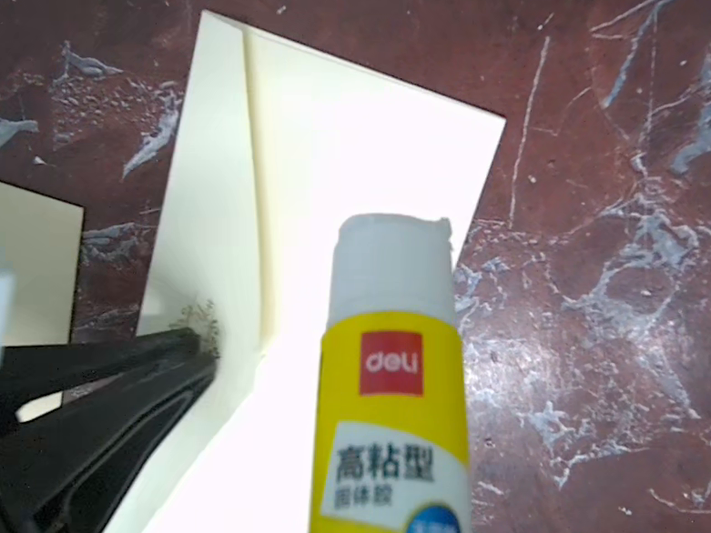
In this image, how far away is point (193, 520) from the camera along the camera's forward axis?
276 mm

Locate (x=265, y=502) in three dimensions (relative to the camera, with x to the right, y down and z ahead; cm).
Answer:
(-3.7, 9.2, 26.6)

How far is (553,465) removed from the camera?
23.7 cm

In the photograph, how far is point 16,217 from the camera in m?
0.250

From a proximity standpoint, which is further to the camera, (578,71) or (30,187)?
(30,187)

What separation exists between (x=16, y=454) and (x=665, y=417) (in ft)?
0.693

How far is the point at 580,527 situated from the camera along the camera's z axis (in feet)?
0.796

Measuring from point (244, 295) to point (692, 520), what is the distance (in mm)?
189

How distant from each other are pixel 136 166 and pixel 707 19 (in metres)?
0.204

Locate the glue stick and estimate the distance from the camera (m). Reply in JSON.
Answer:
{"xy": [396, 447], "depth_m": 0.089}

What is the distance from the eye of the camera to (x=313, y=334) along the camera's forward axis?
9.45 inches

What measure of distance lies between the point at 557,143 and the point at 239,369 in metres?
0.146

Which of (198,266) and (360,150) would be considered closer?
(360,150)

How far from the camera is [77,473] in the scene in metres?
0.182

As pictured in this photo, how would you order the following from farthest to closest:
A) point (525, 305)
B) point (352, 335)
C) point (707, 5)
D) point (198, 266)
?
point (198, 266), point (525, 305), point (707, 5), point (352, 335)

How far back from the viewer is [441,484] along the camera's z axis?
0.290ft

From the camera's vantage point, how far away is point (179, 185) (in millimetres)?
234

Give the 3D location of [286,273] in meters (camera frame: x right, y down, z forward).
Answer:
(-0.026, 0.002, 0.235)
